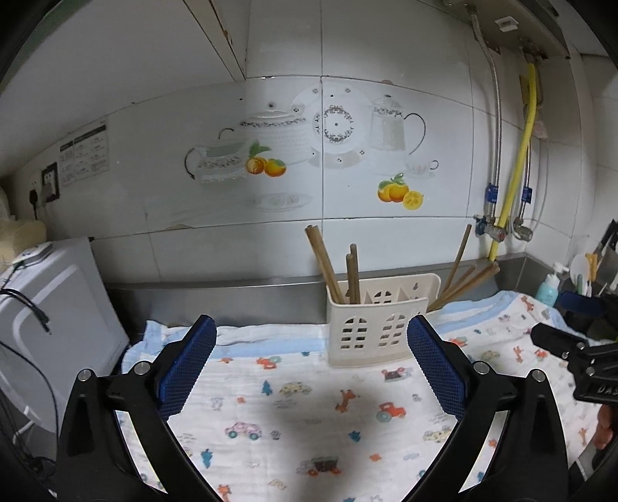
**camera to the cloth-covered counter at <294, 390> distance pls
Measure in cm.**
32.9 cm

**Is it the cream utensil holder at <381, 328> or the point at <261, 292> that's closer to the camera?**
the cream utensil holder at <381, 328>

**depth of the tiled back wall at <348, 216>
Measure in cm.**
41.7 cm

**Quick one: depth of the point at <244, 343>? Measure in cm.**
41.3 cm

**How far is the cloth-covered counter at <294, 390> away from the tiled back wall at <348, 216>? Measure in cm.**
30.9 cm

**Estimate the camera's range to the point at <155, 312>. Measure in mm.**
407 mm

